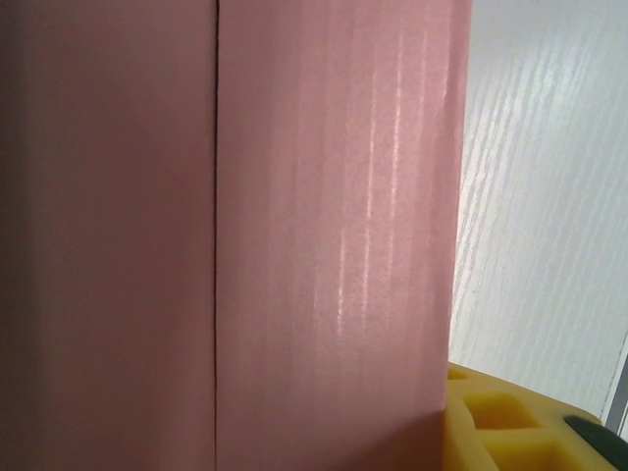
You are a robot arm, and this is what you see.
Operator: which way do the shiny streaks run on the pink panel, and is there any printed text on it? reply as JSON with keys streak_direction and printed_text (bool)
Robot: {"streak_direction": "roughly vertical", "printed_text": false}
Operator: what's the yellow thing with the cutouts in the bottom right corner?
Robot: It looks like part of the gripper, a yellow finger with open cells and a dark pad at the tip.
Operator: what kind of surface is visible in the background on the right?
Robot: It's a pale white-grey surface with a wood-grain look.
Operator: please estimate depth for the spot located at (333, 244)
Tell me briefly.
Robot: 58 millimeters.
